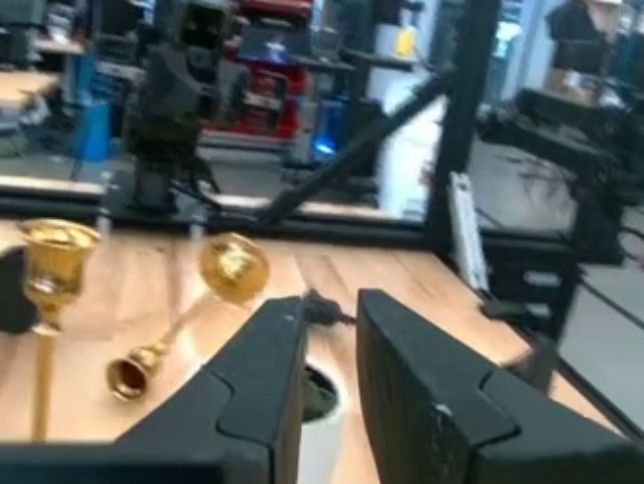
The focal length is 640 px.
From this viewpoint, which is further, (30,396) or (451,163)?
(451,163)

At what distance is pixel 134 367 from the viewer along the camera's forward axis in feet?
1.371

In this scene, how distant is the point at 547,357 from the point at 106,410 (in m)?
0.309

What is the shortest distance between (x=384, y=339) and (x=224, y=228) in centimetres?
69.2

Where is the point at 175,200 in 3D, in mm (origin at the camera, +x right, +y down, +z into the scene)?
(-181, -51, 767)

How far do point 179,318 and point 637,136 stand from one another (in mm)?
687

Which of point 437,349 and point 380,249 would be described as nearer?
point 437,349

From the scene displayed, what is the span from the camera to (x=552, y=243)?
0.900 metres

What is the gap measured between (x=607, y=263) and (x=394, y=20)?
4.020 meters

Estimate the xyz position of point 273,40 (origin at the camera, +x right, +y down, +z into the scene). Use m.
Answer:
(-0.365, -1.483, 4.578)

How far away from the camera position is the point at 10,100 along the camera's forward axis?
1.838 m

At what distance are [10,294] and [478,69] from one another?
22.83 inches

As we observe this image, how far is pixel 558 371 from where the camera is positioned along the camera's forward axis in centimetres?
57.8

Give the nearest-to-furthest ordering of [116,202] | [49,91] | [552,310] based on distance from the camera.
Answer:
[116,202] < [552,310] < [49,91]

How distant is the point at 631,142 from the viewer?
90.4cm

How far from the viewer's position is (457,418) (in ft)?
0.216

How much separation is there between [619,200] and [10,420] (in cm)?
81.2

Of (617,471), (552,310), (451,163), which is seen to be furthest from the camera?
(552,310)

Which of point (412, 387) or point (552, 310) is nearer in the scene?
point (412, 387)

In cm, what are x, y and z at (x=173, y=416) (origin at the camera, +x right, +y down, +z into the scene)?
(-1.5, 1.7, 6.3)

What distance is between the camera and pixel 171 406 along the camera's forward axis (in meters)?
0.065

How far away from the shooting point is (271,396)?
68 millimetres

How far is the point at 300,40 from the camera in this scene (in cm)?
461.2
